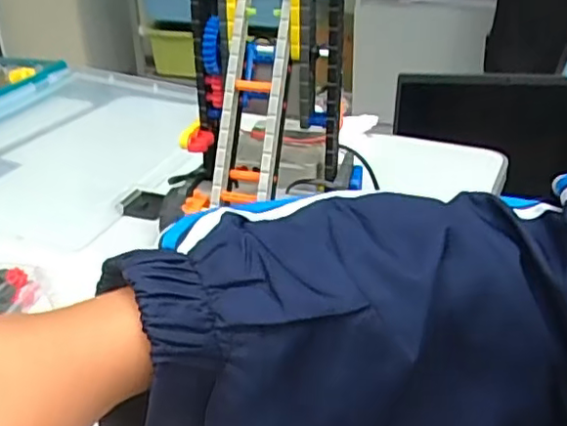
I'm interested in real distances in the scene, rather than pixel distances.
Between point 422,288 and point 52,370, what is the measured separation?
0.15m

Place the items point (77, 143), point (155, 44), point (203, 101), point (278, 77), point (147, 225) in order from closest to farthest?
point (278, 77) < point (203, 101) < point (147, 225) < point (77, 143) < point (155, 44)

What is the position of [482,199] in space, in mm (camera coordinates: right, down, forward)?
(99, -7, 317)

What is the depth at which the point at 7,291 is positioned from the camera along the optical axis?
1.419 ft

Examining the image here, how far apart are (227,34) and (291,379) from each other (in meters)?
0.27

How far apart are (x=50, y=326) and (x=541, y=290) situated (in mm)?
227

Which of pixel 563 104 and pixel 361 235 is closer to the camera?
pixel 361 235

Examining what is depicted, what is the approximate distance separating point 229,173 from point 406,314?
203 millimetres

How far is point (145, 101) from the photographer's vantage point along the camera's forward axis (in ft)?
2.60

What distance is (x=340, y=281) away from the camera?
0.25 metres

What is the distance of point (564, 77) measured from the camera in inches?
40.95

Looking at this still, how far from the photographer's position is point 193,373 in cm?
22.3

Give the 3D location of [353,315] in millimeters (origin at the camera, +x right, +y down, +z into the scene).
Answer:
(27, 39, 244)

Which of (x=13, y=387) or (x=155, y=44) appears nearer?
(x=13, y=387)

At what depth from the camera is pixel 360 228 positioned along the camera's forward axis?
282 mm

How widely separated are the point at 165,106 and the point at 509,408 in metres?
0.61

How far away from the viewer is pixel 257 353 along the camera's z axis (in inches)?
8.98

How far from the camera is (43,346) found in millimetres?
200

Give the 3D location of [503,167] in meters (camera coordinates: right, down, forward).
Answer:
(0.219, -0.045, 0.631)

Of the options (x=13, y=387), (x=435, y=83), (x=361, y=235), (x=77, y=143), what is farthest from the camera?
(x=435, y=83)

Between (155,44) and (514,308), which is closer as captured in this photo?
(514,308)

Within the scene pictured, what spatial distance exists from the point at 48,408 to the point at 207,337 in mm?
57

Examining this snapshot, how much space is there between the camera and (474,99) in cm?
100.7
